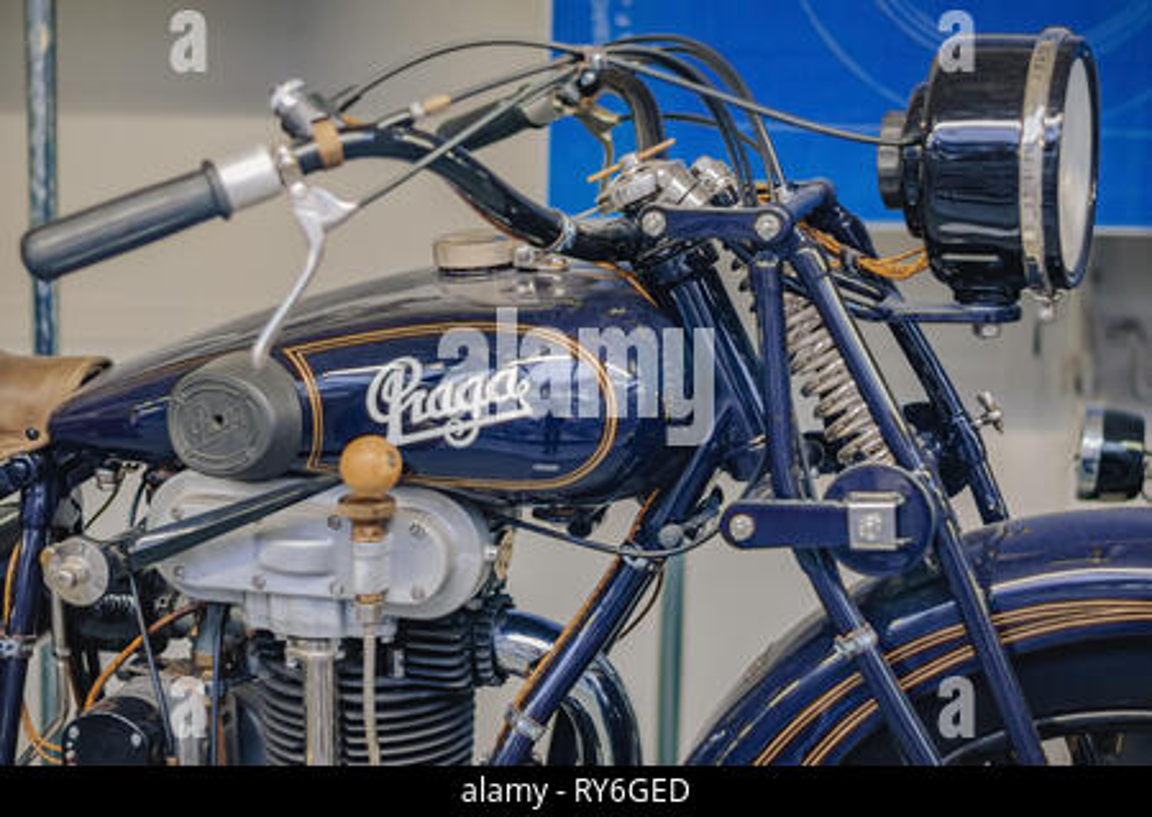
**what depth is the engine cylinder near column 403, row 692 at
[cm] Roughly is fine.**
Roughly 191 centimeters.

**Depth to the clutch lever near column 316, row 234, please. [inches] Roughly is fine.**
63 inches, roughly.

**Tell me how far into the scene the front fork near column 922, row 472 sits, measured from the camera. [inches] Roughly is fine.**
Estimated at 69 inches.

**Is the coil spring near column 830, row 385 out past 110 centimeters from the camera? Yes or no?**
Yes.

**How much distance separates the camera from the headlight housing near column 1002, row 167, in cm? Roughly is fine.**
It's roughly 171 centimeters from the lens.

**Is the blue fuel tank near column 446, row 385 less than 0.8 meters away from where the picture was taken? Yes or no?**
No.

